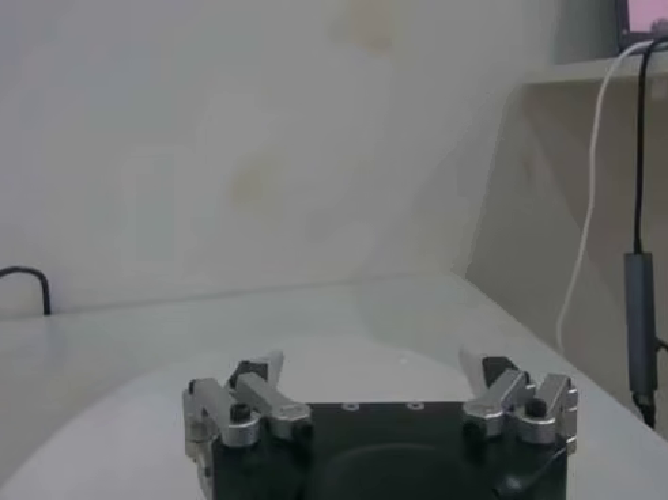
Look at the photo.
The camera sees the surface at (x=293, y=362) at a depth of 40.0 centimetres.
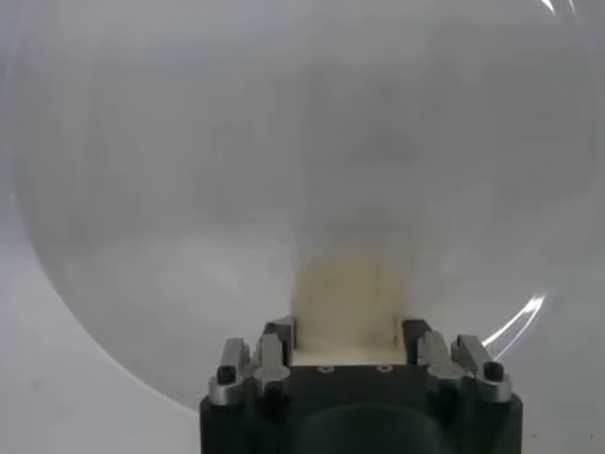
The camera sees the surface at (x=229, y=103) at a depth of 22.4 centimetres.
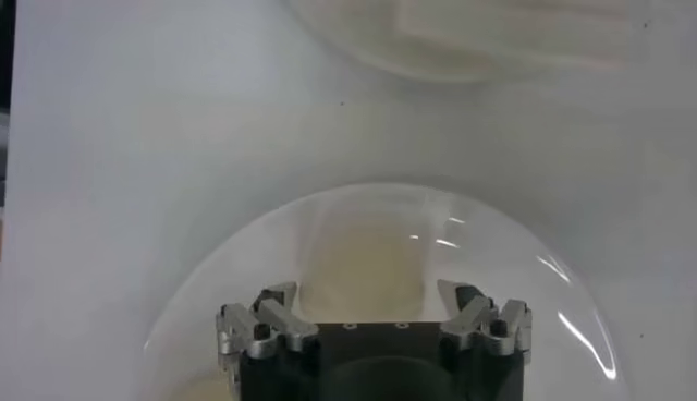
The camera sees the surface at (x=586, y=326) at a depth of 22.7 centimetres.
